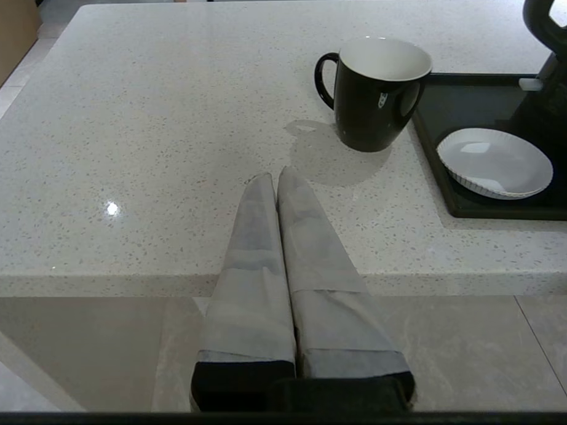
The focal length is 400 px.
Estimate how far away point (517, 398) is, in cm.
100.4
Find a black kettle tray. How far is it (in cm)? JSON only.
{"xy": [466, 99], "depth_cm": 50.1}
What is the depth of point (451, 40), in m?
0.613
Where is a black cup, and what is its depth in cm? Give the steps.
Pixel: (384, 66)
Endpoints: (340, 139), (388, 38)
Size in pixels = sqrt((388 - 340)^2 + (139 - 38)^2) = 112 px
Physical size: about 11.6 cm
Depth = focal length * physical size / size in pixels = 400 * 11.6 / 112 = 41.4 cm
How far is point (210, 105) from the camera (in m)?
0.522
